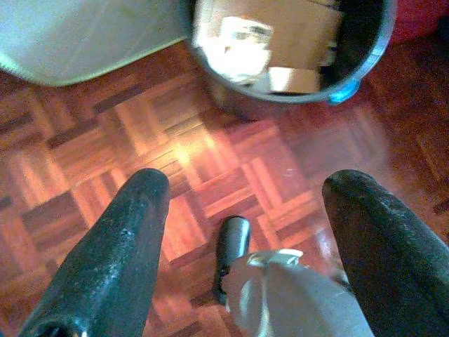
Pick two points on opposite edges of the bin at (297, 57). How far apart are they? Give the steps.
True size: about 27.6 cm
Edges: (197, 57), (380, 57)
Size in pixels = 380 - 197 = 183 px
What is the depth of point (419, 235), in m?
0.064
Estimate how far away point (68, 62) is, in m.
0.569
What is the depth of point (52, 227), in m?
0.619
